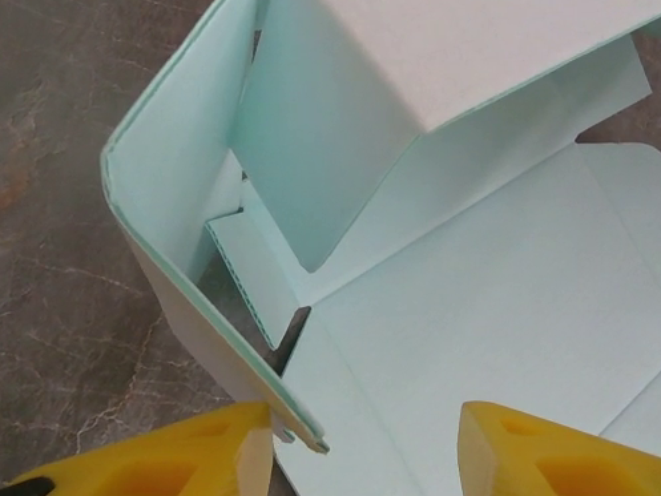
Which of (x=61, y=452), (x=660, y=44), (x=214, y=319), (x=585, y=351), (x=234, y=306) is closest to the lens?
(x=214, y=319)

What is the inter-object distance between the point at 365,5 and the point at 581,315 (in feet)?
0.59

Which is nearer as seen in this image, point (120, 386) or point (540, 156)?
point (120, 386)

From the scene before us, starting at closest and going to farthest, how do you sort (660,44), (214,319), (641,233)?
(214,319) < (641,233) < (660,44)

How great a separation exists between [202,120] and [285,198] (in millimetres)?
22

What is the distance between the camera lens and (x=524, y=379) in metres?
0.20

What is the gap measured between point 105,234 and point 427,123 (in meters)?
0.12

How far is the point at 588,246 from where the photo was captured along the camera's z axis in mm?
222

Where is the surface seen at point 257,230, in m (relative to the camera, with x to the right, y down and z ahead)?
(-0.023, -0.006, 0.171)

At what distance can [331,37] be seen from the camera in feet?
0.26

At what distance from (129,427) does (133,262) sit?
1.85 inches

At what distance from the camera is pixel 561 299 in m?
0.21

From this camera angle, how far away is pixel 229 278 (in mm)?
169

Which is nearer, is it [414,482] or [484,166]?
[414,482]

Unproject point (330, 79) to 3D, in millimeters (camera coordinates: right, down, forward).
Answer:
(0, -26, 81)

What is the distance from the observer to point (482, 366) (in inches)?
7.59

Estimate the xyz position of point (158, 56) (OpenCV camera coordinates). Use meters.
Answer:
(-0.057, -0.064, 0.176)

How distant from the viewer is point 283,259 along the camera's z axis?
17.4 cm

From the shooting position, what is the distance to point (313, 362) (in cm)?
17.3

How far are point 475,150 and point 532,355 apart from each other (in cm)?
8.4

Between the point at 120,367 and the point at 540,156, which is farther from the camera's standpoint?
the point at 540,156

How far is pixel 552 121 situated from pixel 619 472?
193mm

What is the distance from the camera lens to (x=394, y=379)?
0.594 feet
